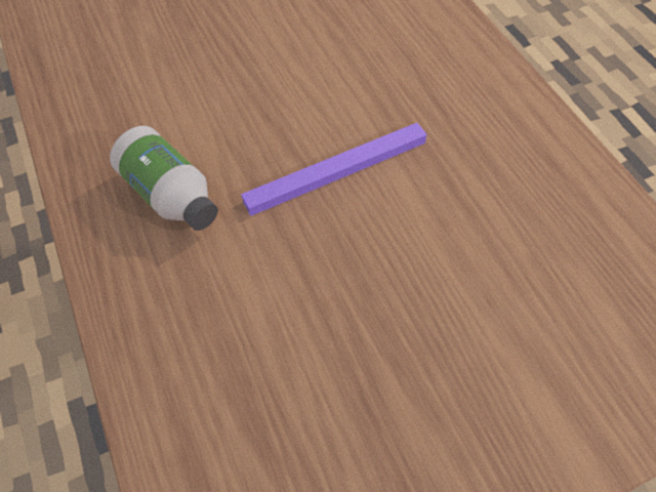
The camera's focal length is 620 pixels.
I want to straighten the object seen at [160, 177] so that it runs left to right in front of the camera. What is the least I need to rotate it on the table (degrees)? 46°.
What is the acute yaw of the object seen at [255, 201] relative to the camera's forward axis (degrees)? 63°.
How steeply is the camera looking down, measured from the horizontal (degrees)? 58°.
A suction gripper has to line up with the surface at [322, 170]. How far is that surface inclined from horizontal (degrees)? 1°.
